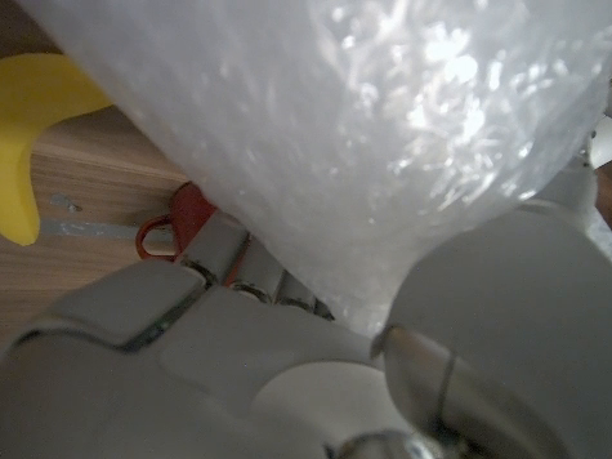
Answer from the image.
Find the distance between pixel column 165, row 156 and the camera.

It's roughly 261mm from the lens.

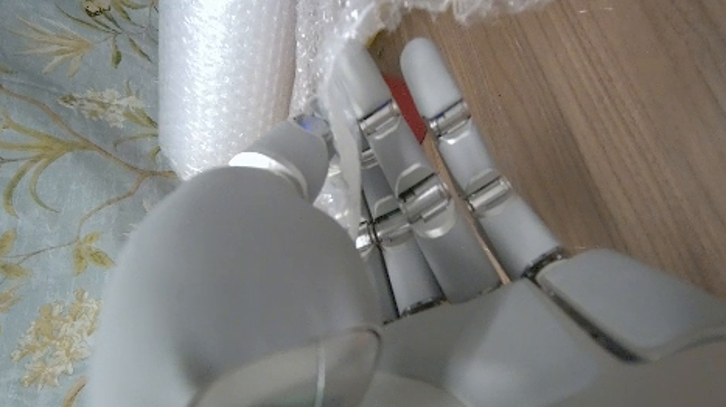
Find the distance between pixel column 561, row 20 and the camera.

It's roughly 257mm from the lens.

